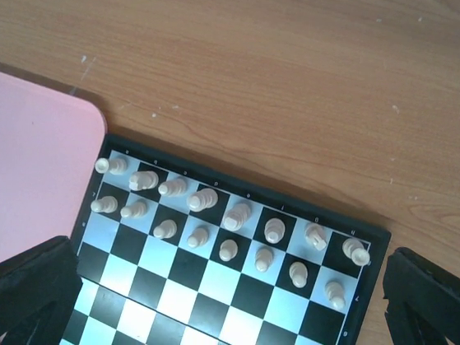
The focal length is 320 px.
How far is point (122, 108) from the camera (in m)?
0.341
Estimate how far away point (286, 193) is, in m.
0.305
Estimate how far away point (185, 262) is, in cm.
29.9
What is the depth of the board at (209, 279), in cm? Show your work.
Physical size ≈ 28.0 cm
Edges: (73, 234), (358, 329)
Size in pixels = √((358 - 73)² + (329 - 234)²) = 300 px
Depth = focal length · physical size / size in pixels = 320 · 28.0 / 300 = 29.9 cm
